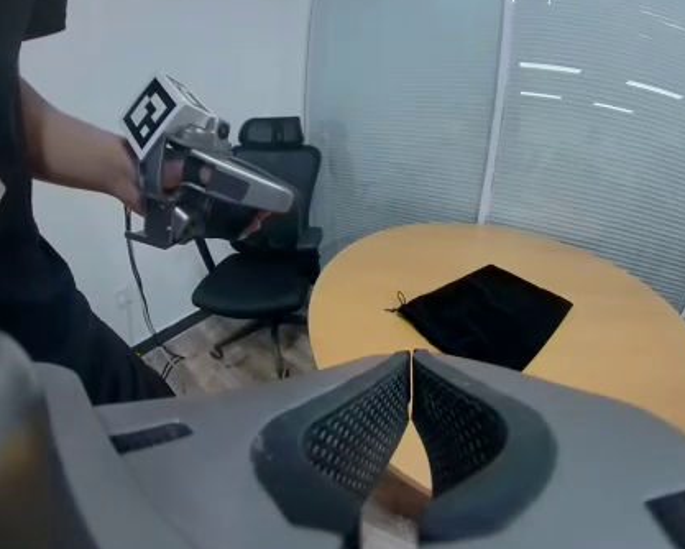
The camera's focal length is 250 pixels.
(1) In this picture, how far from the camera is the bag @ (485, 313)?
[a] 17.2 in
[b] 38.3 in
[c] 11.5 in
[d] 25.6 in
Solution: a
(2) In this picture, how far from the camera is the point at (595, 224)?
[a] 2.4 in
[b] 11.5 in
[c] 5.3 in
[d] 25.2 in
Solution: d
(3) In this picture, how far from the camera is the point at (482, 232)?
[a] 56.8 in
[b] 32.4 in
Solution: b
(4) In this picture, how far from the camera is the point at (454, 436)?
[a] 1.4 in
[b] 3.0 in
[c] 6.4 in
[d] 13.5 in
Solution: b
